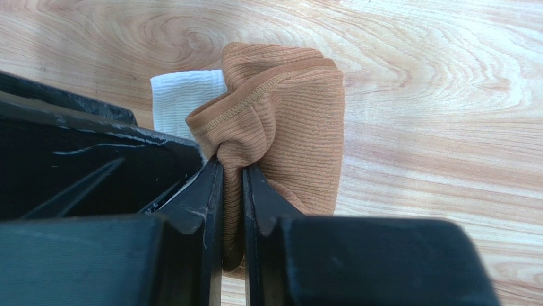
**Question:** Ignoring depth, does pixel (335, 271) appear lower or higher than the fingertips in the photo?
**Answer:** In the photo, pixel (335, 271) appears lower than the fingertips.

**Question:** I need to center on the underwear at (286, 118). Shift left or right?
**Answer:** Hmm, right.

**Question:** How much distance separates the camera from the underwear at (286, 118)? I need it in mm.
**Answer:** The depth is 124mm.

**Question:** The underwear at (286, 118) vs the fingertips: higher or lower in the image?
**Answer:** The underwear at (286, 118) is higher in the image.

